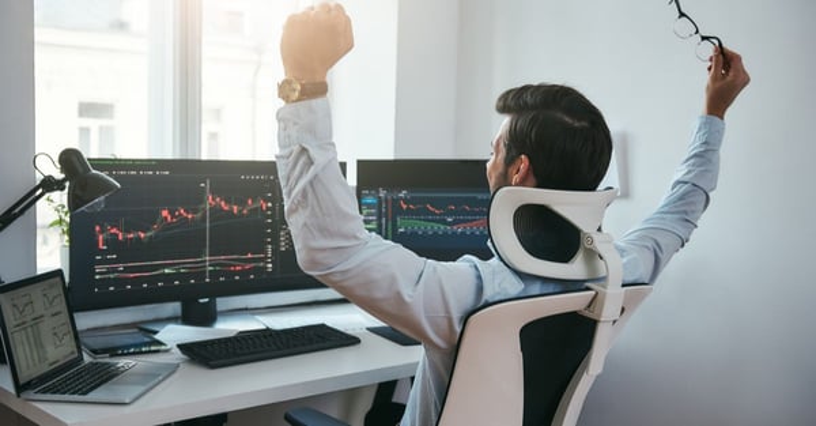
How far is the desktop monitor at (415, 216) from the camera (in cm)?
246.1
